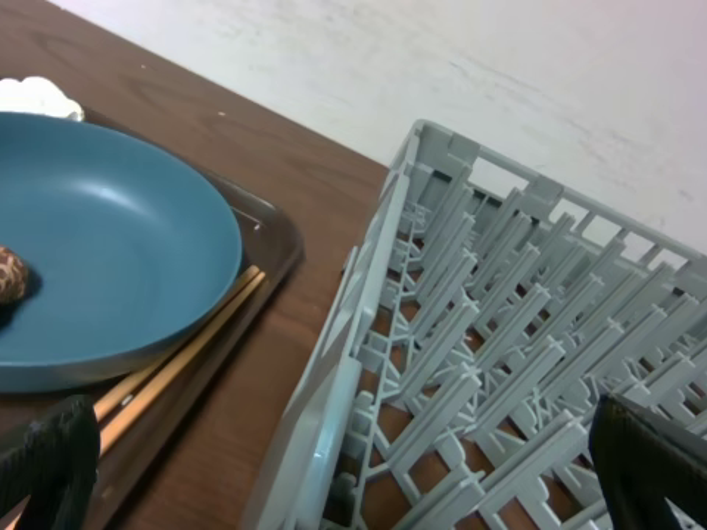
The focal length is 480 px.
[request] How far forward along the gripper's pointing direction does the plate near column 50, row 186 sit relative to the gripper's fingertips in inches? Reply in plain English.
[reply] 9.1 in or so.
[request] how far left or right do the fingers have to go to be in line with the plate near column 50, row 186
Answer in inches. Reply in plain English.
[reply] It comes to 7.8 in to the left.
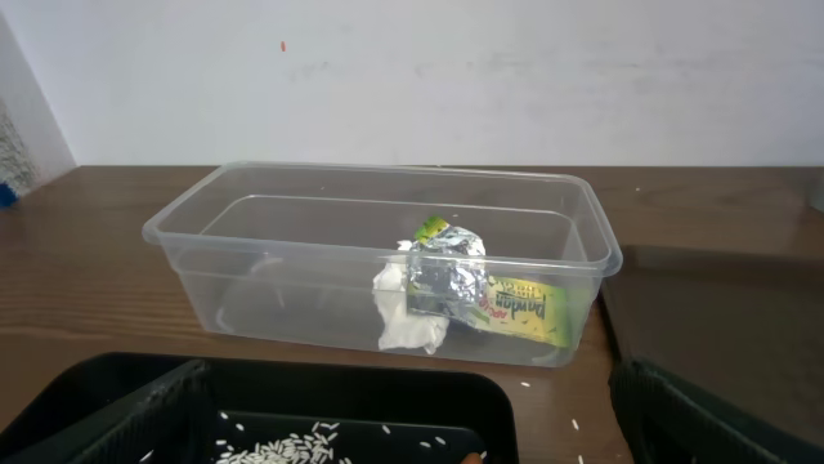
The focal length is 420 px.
[request] How far forward along the gripper's pointing direction does the black tray near column 276, row 397 sit relative to the gripper's fingertips in inches? Reply in plain English.
[reply] 4.9 in or so.
[request] how far left or right do the fingers have to go to be in line with the black tray near column 276, row 397
Answer in inches. Reply in plain English.
[reply] It comes to 3.5 in to the left.
